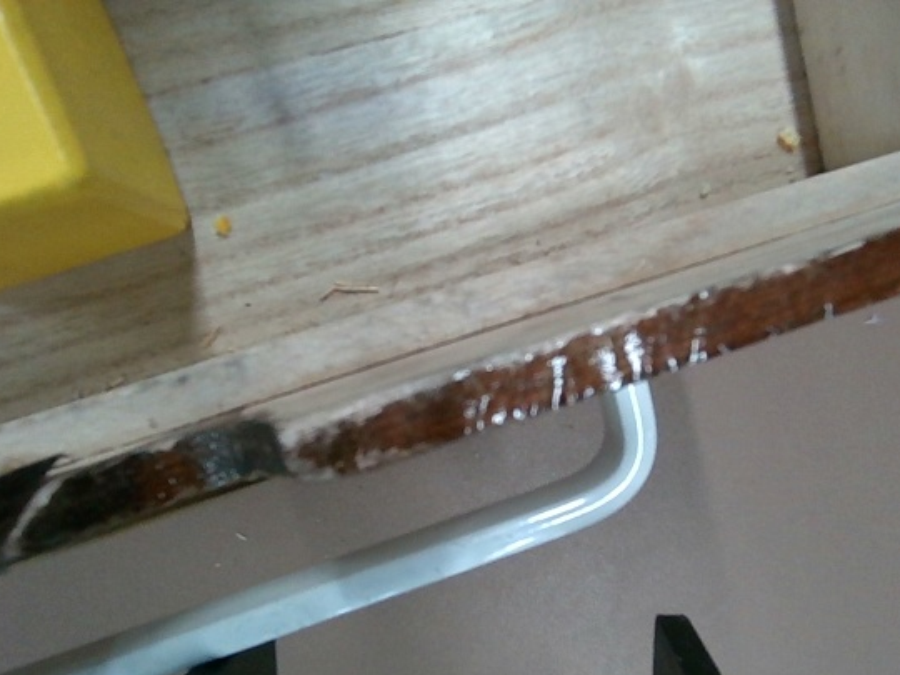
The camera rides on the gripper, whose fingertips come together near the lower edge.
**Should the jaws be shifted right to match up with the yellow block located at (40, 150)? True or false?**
false

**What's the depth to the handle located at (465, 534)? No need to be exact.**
~13 centimetres

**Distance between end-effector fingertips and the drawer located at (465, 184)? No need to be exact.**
~11 centimetres

